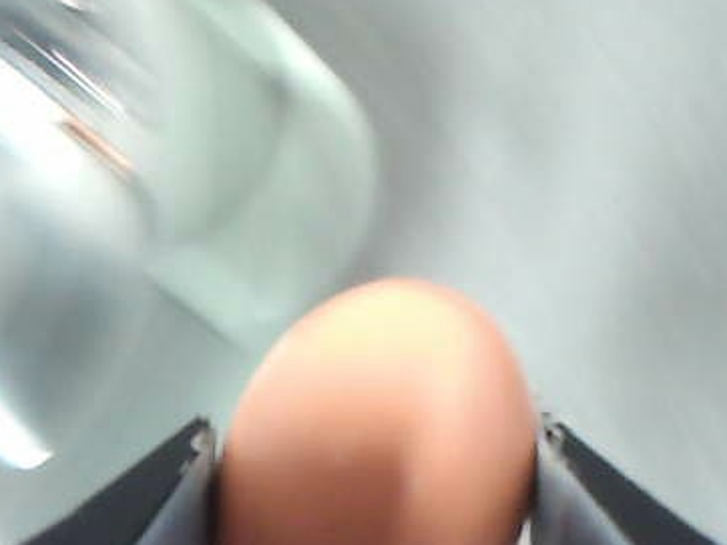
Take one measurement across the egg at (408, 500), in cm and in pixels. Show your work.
Physical size ≈ 3.9 cm
Edge pixels: (228, 436), (514, 538)
Apparent size = sqrt((514 - 228)^2 + (538 - 436)^2) = 304 px
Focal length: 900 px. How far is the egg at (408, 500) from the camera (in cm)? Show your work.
Depth = focal length * physical size / apparent size = 900 * 3.9 / 304 = 11.5 cm
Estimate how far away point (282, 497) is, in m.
0.109
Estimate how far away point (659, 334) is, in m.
0.303
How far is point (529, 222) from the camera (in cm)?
32.5
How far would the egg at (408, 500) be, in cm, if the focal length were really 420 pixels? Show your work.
Depth = focal length * physical size / apparent size = 420 * 3.9 / 304 = 5.4 cm
